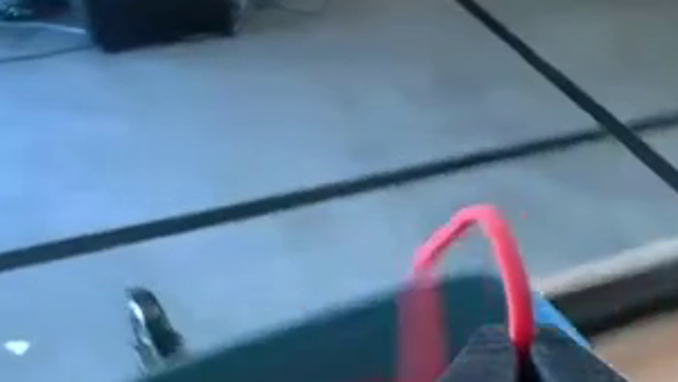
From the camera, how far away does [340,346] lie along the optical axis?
249 mm

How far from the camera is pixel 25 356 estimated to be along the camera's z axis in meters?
1.507

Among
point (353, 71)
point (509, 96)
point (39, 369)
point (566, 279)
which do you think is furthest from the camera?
point (353, 71)

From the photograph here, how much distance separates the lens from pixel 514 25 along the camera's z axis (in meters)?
2.755

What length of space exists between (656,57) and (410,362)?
100.50 inches

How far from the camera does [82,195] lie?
6.373 ft

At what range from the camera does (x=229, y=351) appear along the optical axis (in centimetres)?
23.5

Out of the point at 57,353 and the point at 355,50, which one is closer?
the point at 57,353

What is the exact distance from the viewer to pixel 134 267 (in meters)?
1.706

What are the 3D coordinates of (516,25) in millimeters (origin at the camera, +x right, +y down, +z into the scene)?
(679, -627, 2755)

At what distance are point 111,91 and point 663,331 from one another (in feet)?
7.478

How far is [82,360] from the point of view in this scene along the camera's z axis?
1485 mm

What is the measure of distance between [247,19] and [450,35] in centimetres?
76.5

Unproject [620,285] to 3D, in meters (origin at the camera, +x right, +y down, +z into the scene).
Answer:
(0.125, 0.042, 0.310)

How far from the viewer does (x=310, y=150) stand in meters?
2.073

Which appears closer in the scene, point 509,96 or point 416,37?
point 509,96

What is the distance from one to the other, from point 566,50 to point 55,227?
173.7cm
